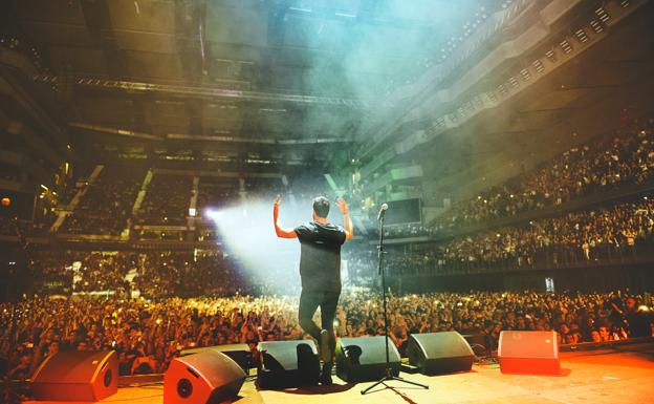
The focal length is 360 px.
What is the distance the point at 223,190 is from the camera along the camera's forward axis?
25.3 meters

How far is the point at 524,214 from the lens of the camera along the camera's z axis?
12.8m

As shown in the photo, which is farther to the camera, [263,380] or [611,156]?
[611,156]

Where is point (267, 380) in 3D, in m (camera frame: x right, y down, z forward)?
(-0.47, 1.42, 2.91)

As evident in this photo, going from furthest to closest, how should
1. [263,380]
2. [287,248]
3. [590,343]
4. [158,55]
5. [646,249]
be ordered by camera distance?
[287,248]
[158,55]
[646,249]
[590,343]
[263,380]

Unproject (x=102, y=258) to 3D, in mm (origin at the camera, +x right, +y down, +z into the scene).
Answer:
(-10225, 2574, 16594)

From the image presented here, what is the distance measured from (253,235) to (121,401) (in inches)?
723

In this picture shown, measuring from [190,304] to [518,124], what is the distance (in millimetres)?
12618

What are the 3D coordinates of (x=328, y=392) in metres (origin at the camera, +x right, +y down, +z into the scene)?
(0.01, 1.46, 2.79)

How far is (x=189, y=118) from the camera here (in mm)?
15594

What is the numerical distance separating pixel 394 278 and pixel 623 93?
11984mm

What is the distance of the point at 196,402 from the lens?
2459 millimetres

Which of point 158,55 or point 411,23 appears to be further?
point 158,55

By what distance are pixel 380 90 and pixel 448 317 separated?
304 inches

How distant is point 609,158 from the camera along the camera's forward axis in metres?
10.1

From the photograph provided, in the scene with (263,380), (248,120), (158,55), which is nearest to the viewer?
(263,380)

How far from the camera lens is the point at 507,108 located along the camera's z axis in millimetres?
11680

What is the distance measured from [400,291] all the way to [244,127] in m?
11.1

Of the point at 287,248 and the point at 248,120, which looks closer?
the point at 248,120

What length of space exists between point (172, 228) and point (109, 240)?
303 cm

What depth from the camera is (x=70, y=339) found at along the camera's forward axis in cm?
503

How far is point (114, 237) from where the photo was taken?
1728 cm

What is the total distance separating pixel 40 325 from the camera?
18.8 ft
